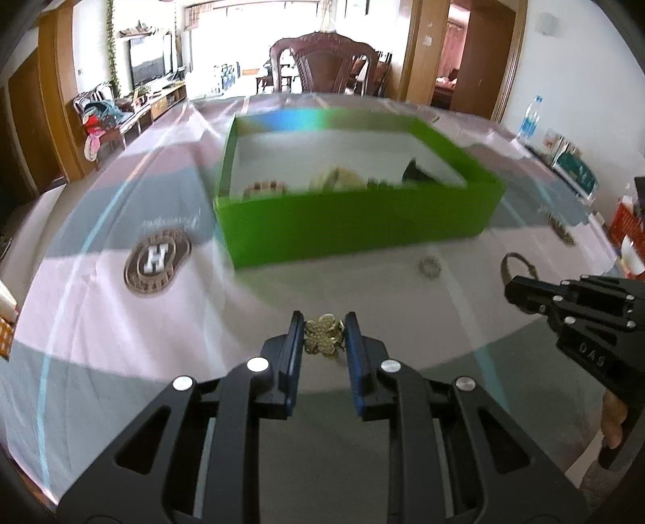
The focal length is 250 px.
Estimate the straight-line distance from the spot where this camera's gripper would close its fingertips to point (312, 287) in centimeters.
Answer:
7.0

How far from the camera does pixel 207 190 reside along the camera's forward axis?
0.911 ft

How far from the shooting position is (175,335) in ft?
0.52

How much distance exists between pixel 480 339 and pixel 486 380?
3.8cm

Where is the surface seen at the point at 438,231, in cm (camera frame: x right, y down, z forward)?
(11.6, -2.4, 23.0)

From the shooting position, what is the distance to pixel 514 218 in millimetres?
300

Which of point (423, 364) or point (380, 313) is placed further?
point (380, 313)

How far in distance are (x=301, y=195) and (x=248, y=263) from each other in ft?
0.25

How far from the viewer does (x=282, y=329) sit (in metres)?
0.17

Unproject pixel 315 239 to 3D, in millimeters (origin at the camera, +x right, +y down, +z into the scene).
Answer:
(-6, -13, 197)

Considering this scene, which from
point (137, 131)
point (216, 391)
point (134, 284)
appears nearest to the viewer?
point (216, 391)

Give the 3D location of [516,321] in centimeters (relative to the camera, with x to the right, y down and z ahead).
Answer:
(19.1, 6.5, 18.4)

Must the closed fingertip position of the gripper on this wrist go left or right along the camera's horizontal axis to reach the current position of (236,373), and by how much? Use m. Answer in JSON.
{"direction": "left", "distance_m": 0.029}

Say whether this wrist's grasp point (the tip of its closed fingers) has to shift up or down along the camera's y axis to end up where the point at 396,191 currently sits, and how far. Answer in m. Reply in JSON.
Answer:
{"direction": "up", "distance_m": 0.083}

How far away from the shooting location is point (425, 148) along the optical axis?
0.33 m

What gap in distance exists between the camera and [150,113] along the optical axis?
2.44m

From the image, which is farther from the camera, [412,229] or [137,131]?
[137,131]

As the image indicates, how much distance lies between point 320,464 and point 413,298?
14.9 centimetres

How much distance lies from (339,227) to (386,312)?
77 millimetres

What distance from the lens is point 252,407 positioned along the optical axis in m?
0.06

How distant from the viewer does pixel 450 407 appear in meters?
0.06

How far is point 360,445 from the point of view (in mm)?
121

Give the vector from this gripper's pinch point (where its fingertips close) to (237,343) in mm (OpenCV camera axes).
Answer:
(-61, 28, 32)

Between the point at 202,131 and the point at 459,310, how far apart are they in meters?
0.52

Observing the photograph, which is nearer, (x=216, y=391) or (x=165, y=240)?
(x=216, y=391)

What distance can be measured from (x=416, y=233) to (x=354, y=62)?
3.182ft

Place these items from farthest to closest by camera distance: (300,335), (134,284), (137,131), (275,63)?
(137,131)
(275,63)
(134,284)
(300,335)
